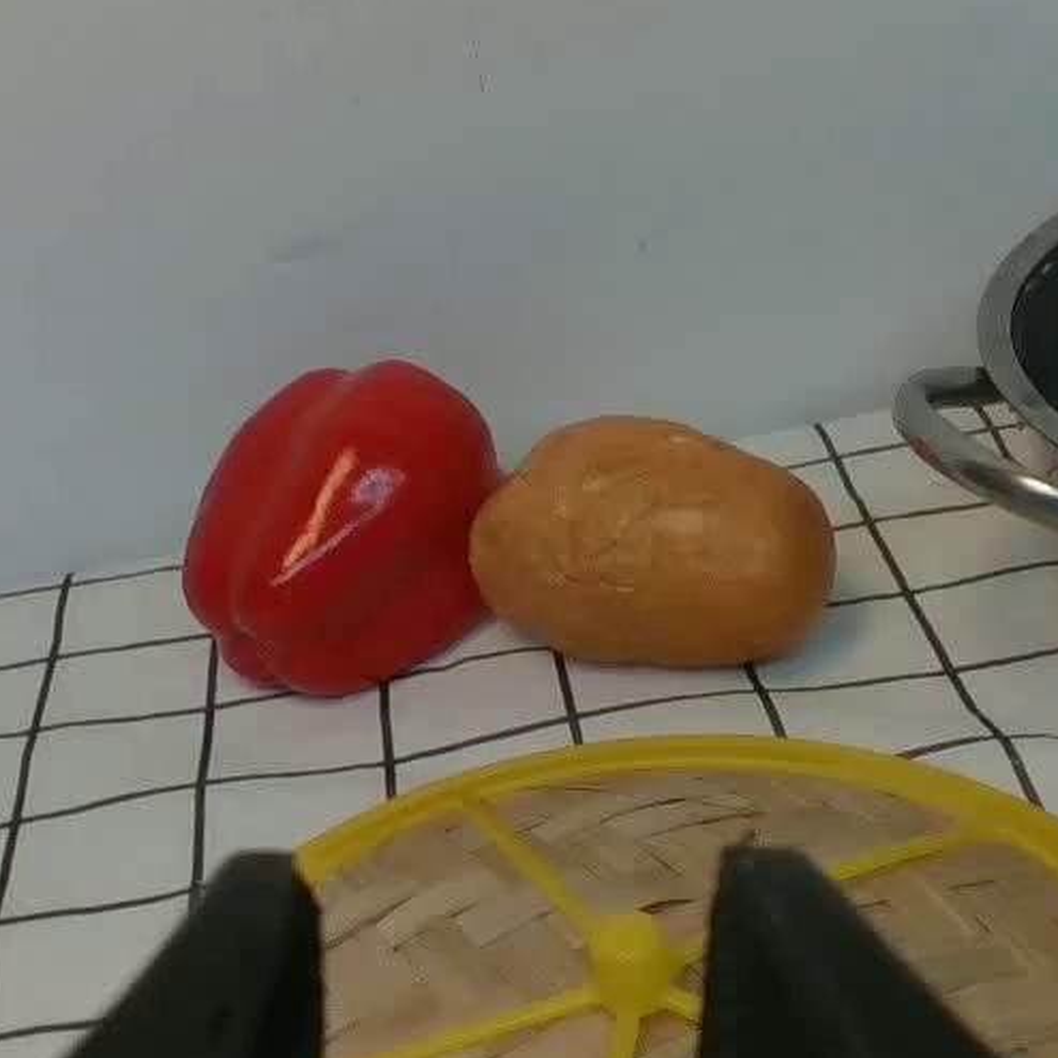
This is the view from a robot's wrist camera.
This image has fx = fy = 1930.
The true width of the red pepper located at (335, 596) is 2.8 inches.
Looking through the camera, the red pepper located at (335, 596) is about 19.3 inches away.
